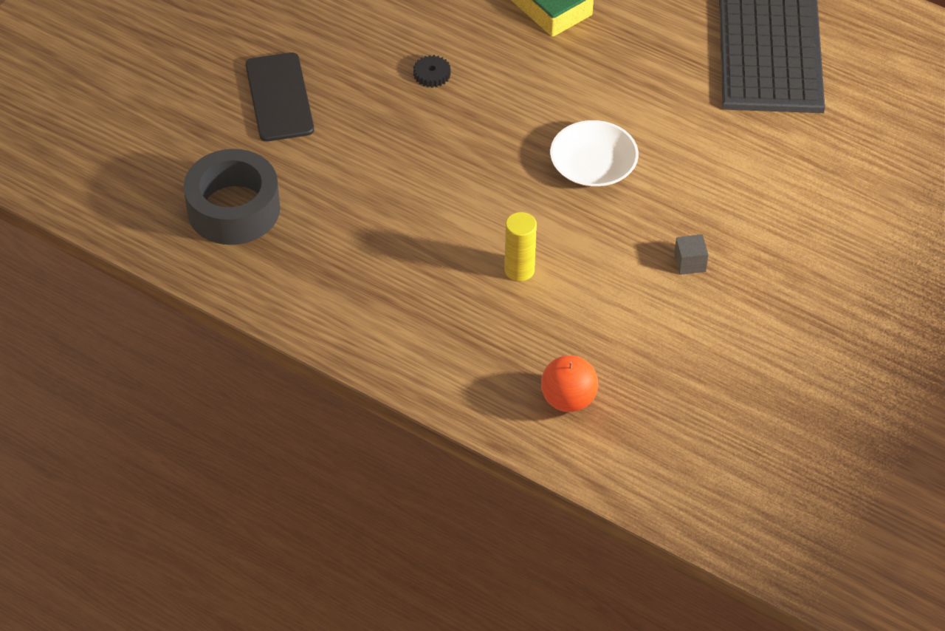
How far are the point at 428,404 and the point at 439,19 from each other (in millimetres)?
629

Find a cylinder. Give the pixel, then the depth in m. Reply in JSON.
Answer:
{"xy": [520, 246], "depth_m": 2.621}

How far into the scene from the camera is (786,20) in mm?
2926

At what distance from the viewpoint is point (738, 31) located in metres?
2.913

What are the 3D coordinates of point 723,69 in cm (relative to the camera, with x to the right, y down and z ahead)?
(32.6, -31.8, 287.4)

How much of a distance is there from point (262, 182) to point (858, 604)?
88.0cm

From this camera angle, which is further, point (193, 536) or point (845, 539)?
point (193, 536)

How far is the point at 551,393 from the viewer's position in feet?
8.273

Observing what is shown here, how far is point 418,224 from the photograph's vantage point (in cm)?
272.8

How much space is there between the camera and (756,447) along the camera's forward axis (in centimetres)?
252.7

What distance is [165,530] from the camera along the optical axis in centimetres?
325.9

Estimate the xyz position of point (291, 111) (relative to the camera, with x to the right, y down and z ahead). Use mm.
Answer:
(-232, -261, 2833)

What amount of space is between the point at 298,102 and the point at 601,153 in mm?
394

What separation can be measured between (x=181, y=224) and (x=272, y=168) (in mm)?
131

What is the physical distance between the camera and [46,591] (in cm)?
319.4

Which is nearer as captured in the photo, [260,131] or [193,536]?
[260,131]

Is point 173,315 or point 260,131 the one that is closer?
point 260,131

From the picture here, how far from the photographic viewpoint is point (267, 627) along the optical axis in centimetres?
315.9
